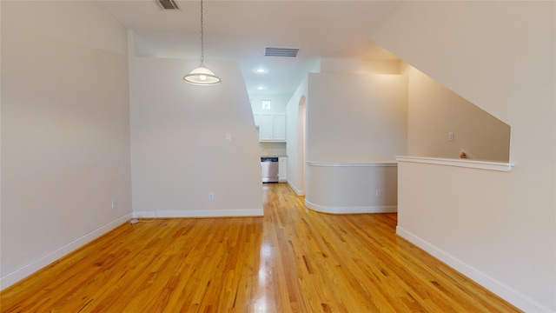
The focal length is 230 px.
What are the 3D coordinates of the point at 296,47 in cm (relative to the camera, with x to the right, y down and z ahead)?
(31, -184, 390)

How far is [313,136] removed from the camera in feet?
13.9

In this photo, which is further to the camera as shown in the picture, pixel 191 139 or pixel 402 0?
pixel 191 139

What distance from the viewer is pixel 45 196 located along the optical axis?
7.05ft

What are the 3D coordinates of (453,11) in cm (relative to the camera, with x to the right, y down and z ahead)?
(156, -129, 207)

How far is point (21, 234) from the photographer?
1.93 m

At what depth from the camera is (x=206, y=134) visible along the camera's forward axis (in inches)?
142

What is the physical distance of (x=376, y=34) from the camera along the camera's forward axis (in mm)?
3365

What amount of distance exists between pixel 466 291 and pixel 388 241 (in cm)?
98

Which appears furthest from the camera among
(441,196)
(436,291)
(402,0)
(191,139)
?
(191,139)

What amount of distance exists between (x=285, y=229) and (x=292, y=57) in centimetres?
309

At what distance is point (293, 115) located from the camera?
5.96 m

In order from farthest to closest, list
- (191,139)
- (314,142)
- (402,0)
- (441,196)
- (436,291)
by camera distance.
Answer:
1. (314,142)
2. (191,139)
3. (402,0)
4. (441,196)
5. (436,291)

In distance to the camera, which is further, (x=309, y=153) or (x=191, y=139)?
(x=309, y=153)

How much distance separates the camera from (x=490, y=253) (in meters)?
1.78

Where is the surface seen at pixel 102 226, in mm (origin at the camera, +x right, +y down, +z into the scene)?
(-2207, 882, 2916)

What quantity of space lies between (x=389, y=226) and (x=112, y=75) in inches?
169

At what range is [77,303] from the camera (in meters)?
1.62

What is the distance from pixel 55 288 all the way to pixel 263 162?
5496 mm

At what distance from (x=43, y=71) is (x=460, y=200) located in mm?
3931

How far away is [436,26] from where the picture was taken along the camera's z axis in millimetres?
2264

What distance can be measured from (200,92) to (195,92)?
0.06m

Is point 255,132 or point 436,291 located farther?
point 255,132
